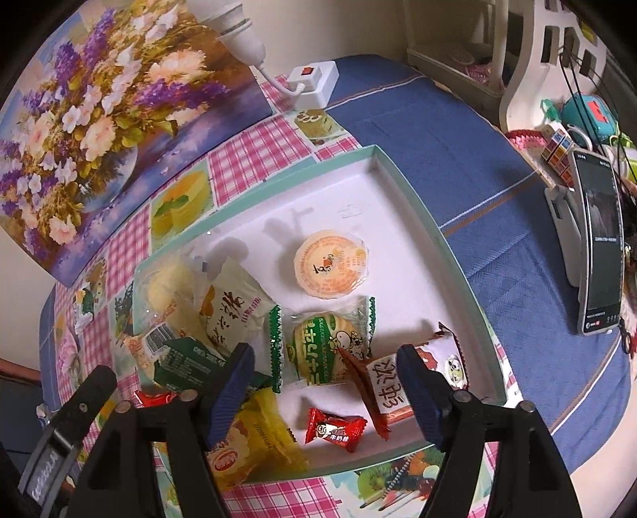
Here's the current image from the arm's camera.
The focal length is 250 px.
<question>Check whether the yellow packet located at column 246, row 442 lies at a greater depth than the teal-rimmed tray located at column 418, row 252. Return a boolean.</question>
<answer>False</answer>
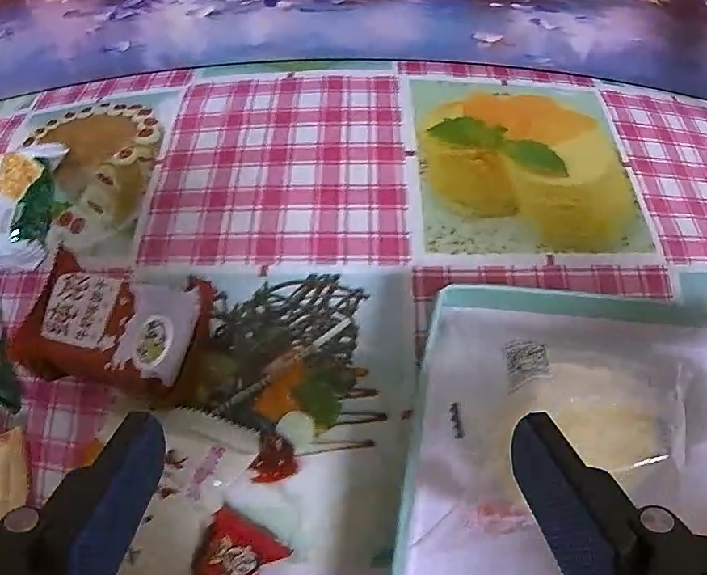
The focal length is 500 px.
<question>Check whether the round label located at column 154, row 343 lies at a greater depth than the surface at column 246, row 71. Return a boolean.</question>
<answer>False</answer>
